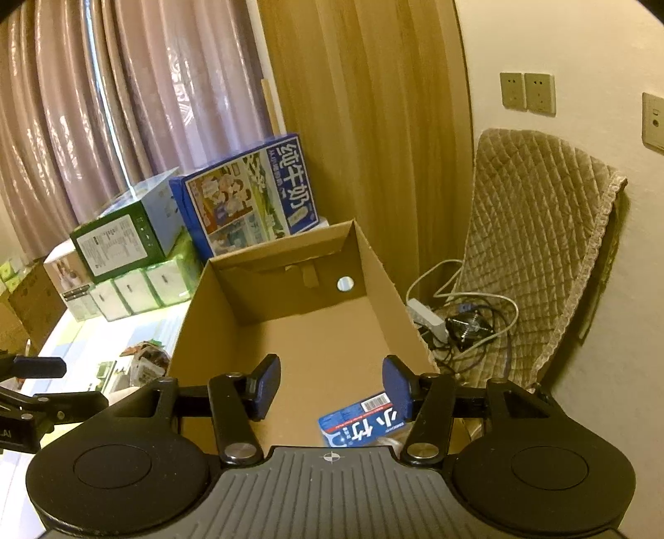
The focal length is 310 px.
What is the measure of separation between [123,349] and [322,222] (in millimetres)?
536

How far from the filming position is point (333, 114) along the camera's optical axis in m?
0.652

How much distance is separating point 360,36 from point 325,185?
1.295 ft

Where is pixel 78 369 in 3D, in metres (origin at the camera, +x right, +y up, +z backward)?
(-0.512, -0.167, -0.460)

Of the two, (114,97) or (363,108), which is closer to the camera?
(363,108)

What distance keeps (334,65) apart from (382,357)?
636mm

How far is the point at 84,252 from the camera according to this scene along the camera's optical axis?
0.486 meters

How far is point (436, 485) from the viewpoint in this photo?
0.047 metres

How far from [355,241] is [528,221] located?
1.361 ft

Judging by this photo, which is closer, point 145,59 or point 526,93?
point 526,93

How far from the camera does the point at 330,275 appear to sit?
1.480 feet

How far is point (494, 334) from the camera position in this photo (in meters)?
0.696

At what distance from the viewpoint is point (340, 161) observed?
720 mm

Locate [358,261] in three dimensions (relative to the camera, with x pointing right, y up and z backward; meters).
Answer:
(0.040, 0.038, -0.446)

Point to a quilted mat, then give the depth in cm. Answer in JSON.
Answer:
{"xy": [535, 248], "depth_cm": 54.8}

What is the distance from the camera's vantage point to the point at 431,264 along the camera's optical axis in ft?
3.121

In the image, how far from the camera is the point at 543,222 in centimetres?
50.9

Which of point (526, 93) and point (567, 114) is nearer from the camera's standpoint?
point (567, 114)
